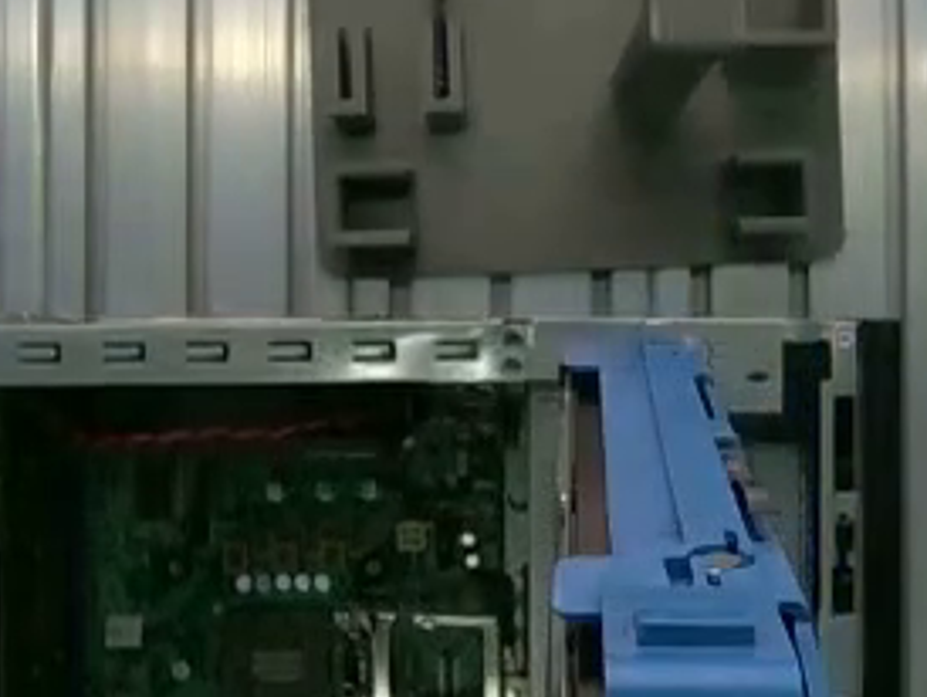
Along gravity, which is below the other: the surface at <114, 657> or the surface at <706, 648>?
The surface at <114, 657>
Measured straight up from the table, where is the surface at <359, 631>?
About 2.1 cm
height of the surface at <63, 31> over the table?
About 0.0 cm
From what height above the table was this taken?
About 53.4 cm
